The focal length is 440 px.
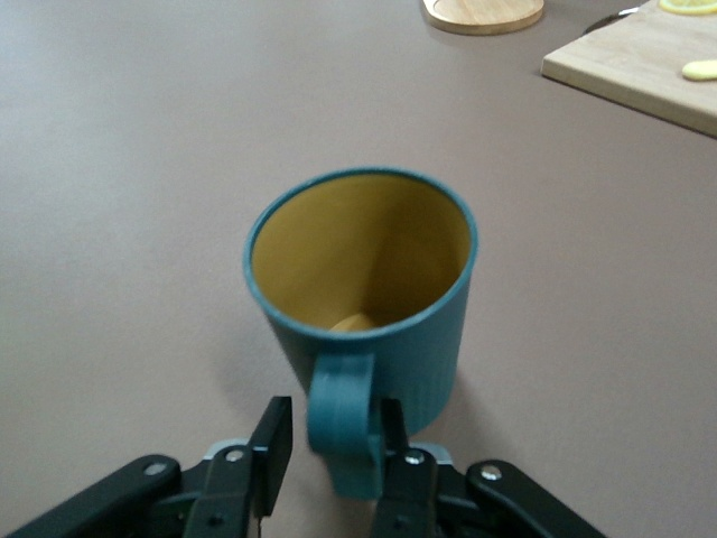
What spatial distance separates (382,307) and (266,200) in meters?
0.145

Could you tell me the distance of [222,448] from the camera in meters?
0.119

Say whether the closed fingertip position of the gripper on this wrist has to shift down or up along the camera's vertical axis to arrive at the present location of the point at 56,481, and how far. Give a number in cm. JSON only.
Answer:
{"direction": "down", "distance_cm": 3.6}

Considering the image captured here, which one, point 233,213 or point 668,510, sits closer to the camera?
point 668,510

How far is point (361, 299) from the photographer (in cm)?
23.1

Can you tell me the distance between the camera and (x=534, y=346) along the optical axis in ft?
0.734

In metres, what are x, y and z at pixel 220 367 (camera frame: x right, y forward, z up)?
(-0.077, 0.236, -0.051)

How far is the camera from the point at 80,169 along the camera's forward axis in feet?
1.264

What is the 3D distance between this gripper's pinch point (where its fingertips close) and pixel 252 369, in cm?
8.4

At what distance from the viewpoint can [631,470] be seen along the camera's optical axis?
181 millimetres

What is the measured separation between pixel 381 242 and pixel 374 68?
32.5 cm

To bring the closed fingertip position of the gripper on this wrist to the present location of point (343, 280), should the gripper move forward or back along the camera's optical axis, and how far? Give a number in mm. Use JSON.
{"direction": "forward", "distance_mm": 53}

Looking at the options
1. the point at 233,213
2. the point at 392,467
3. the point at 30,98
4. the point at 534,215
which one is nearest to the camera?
the point at 392,467

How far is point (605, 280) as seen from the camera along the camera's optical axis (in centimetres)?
24.6

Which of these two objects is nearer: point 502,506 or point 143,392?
point 502,506

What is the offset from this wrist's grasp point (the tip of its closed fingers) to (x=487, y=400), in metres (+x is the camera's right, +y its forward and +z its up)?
(0.071, 0.044, 0.001)

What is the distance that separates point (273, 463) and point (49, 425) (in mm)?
160

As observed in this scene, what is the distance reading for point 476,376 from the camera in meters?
0.217

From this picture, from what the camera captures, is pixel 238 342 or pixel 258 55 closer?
pixel 238 342

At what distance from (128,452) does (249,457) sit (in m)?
0.128

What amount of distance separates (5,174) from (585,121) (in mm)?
512

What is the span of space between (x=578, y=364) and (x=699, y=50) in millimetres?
343

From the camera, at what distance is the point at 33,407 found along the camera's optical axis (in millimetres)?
231

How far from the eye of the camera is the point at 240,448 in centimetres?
12.0

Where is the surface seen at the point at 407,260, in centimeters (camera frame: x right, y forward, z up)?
(2.1, 20.3, 0.6)

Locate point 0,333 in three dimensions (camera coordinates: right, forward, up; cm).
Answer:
(-22.4, 26.7, -3.7)

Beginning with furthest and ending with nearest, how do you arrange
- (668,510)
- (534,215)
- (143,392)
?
1. (534,215)
2. (143,392)
3. (668,510)
